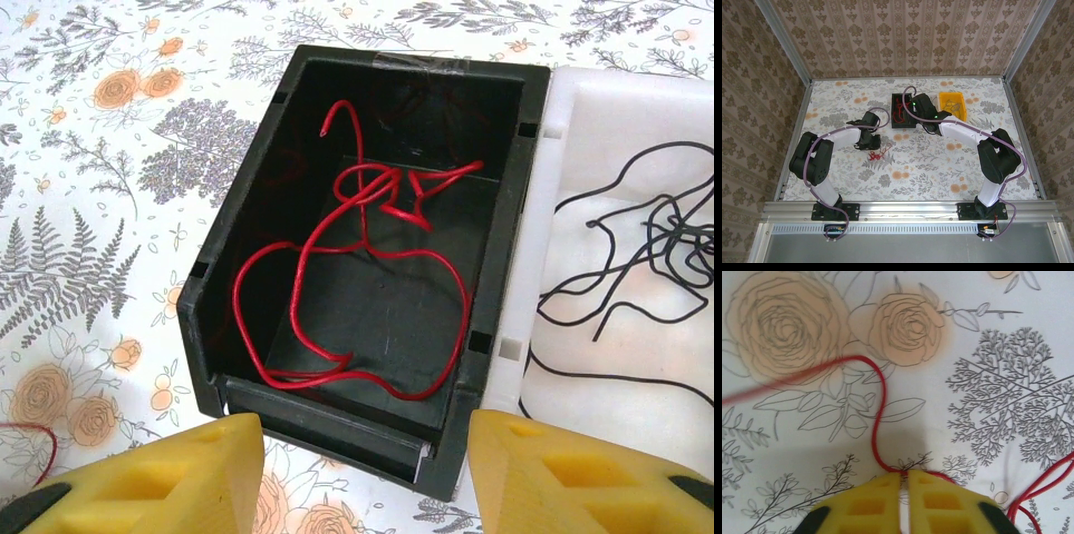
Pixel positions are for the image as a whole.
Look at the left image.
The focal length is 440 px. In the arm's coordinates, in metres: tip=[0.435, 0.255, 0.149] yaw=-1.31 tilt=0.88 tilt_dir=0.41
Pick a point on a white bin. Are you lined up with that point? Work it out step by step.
White bin: pixel (580, 122)
Going straight down, the gripper lands at: (403, 446)
Offset right in the image: about 0.086 m
Offset up in the image: about 0.125 m
Image right, in the arm's axes = (cos(yaw), sin(yaw)) = (cos(-1.31), sin(-1.31)) = (0.258, -0.966)
Image up, in the arm's axes = (-sin(yaw), cos(yaw)) = (0.966, 0.258)
Move = offset right * image right + offset up * image up = 0.086 * (0.258, -0.966) + 0.125 * (0.966, 0.258) = (0.143, -0.051) m
Goal = tip + move = (0.435, 0.255) + (0.143, -0.051) = (0.578, 0.204) m
Distance to move = sqrt(0.143^2 + (-0.051)^2) = 0.152 m
Lined up (within 0.02 m)? 0.152 >= 0.02, so no
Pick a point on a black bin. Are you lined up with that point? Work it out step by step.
Black bin: pixel (223, 323)
Going straight down, the gripper lands at: (403, 446)
Offset right in the image: about -0.074 m
Offset up in the image: about 0.052 m
Image right, in the arm's axes = (cos(yaw), sin(yaw)) = (cos(-1.31), sin(-1.31)) = (0.258, -0.966)
Image up, in the arm's axes = (-sin(yaw), cos(yaw)) = (0.966, 0.258)
Move = offset right * image right + offset up * image up = -0.074 * (0.258, -0.966) + 0.052 * (0.966, 0.258) = (0.031, 0.085) m
Goal = tip + move = (0.435, 0.255) + (0.031, 0.085) = (0.466, 0.340) m
Distance to move = sqrt(0.031^2 + 0.085^2) = 0.090 m
Lined up (within 0.02 m)? 0.090 >= 0.02, so no
